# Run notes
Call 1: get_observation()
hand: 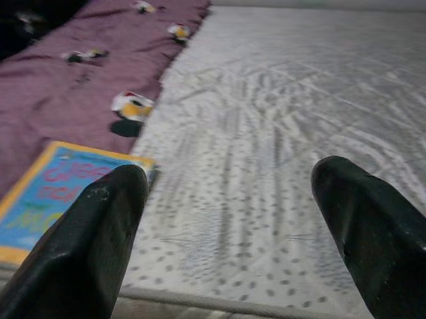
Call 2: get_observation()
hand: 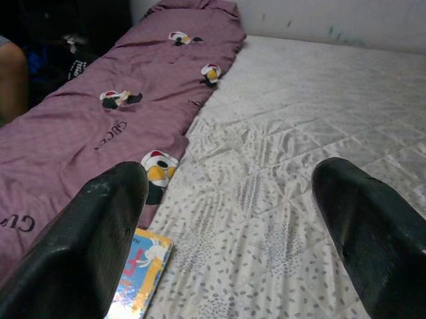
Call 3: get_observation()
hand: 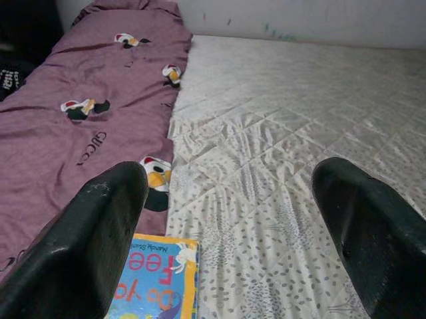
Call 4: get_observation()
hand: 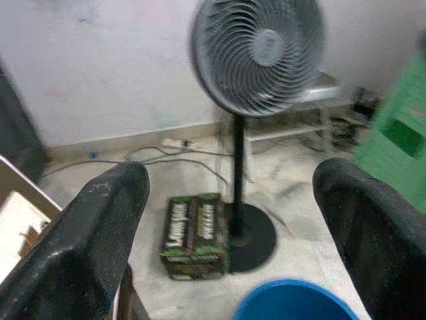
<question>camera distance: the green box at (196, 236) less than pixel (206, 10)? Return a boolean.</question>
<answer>False</answer>
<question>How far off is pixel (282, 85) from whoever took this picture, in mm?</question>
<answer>532</answer>
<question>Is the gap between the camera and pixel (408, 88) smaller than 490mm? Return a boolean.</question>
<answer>False</answer>
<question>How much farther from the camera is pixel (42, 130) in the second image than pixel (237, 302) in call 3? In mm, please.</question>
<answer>260</answer>
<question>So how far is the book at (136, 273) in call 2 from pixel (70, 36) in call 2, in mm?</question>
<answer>1122</answer>
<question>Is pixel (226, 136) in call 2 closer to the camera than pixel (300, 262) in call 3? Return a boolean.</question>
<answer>False</answer>
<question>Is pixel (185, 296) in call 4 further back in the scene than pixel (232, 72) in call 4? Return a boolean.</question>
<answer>True</answer>
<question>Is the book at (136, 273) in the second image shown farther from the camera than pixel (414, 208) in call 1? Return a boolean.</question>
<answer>True</answer>
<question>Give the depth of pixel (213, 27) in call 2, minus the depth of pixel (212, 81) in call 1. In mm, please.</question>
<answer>452</answer>
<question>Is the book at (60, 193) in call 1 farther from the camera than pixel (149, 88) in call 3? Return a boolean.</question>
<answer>False</answer>
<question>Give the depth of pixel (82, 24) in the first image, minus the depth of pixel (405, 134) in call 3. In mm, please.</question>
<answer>160</answer>
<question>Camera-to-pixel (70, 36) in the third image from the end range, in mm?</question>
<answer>1140</answer>
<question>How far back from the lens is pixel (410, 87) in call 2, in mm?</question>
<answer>918</answer>
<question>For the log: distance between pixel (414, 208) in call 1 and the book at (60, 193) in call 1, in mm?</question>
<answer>401</answer>
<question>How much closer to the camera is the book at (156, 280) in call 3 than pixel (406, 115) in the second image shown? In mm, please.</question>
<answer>389</answer>
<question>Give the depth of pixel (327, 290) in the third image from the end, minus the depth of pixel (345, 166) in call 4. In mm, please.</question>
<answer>323</answer>
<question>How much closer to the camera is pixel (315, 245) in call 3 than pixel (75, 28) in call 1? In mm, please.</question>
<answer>432</answer>
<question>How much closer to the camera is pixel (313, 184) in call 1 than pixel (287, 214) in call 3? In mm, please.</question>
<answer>424</answer>
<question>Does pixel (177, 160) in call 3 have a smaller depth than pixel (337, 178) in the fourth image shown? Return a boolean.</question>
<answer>False</answer>
